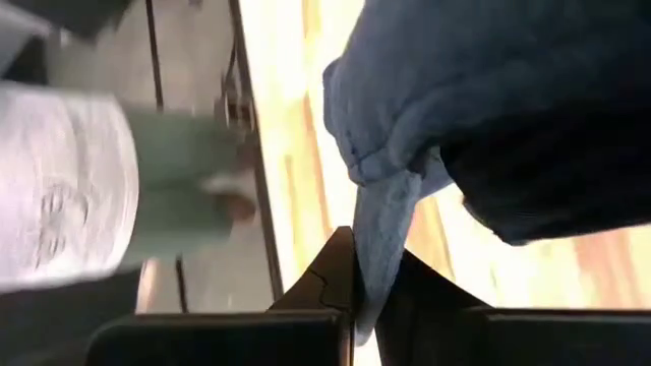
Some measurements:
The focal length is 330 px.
camera to the spot at pixel (x=523, y=291) distance pls
(A) 0.18 m
(B) 0.30 m
(C) 0.07 m
(D) 0.11 m
B
I'm trying to figure out how much farther back the spot at pixel (x=148, y=20) is than the spot at pixel (x=359, y=278). Any idea?
(A) 2.27 m
(B) 1.26 m
(C) 4.07 m
(D) 7.32 m
A
Okay, the spot at pixel (x=597, y=277) versus the spot at pixel (x=12, y=76): which one's closer to the camera?
(A) the spot at pixel (x=12, y=76)
(B) the spot at pixel (x=597, y=277)
B
What depth would a depth sensor at the camera report for the spot at pixel (x=197, y=109)?
(A) 2.00 m
(B) 3.70 m
A
I want to know how far the spot at pixel (x=12, y=76) is from the spot at pixel (x=148, y=20).
(A) 4.47 m
(B) 2.66 m
B
need distance the spot at pixel (x=188, y=34) to the spot at pixel (x=523, y=291)
(A) 2.32 m
(B) 5.03 m
(C) 0.49 m
(D) 1.07 m
A
Estimate, in the real 3D scene, the distance from the spot at pixel (x=197, y=109) to the spot at pixel (x=597, y=277).
(A) 4.18 m
(B) 2.09 m
B
Need depth of the spot at pixel (x=188, y=34) from the camera.
(A) 3.43 m
(B) 2.07 m
(C) 1.25 m
B
